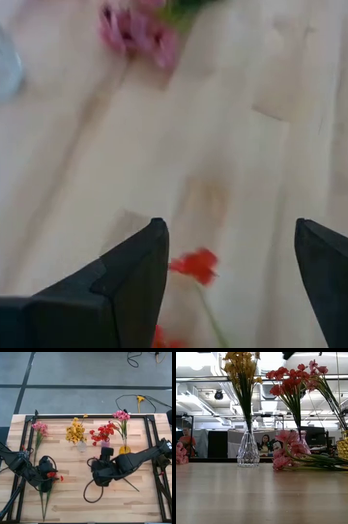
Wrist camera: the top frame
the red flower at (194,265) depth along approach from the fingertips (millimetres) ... 113
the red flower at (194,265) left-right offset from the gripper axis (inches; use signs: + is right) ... -0.7
